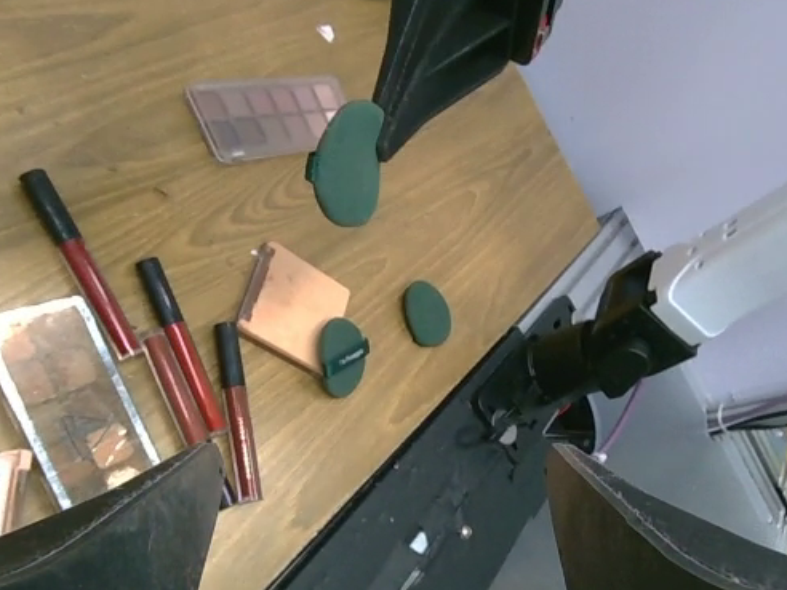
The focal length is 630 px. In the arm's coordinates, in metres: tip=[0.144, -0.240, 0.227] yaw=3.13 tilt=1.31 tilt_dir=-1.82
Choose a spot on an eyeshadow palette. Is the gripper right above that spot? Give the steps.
Eyeshadow palette: at (250, 117)
Going straight down, the gripper lands at: (103, 535)
Offset right in the image: about 0.047 m
Offset up in the image: about 0.275 m
Image right, in the arm's axes = (cos(yaw), sin(yaw)) = (cos(3.13), sin(3.13)) = (-1.000, 0.012)
Image up, in the arm's axes = (-sin(yaw), cos(yaw)) = (-0.012, -1.000)
Move = offset right * image right + offset up * image up = 0.047 * (-1.000, 0.012) + 0.275 * (-0.012, -1.000) = (-0.050, -0.274) m
Target = tip + move = (0.144, -0.240) + (-0.050, -0.274) = (0.094, -0.514) m
Length of the move = sqrt((-0.050)^2 + (-0.274)^2) = 0.279 m
Lined up (within 0.02 m)? 0.279 >= 0.02, so no
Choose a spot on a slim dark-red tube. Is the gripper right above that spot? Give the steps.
Slim dark-red tube: at (96, 291)
Going straight down, the gripper lands at: (103, 535)
Offset right in the image: about -0.025 m
Offset up in the image: about 0.119 m
Image right, in the arm's axes = (cos(yaw), sin(yaw)) = (cos(3.13), sin(3.13)) = (-1.000, 0.012)
Image up, in the arm's axes = (-sin(yaw), cos(yaw)) = (-0.012, -1.000)
Move = offset right * image right + offset up * image up = -0.025 * (-1.000, 0.012) + 0.119 * (-0.012, -1.000) = (0.024, -0.119) m
Target = tip + move = (0.144, -0.240) + (0.024, -0.119) = (0.168, -0.359) m
Length of the move = sqrt(0.024^2 + (-0.119)^2) = 0.121 m
Lined up (within 0.02 m)? 0.121 >= 0.02, so no
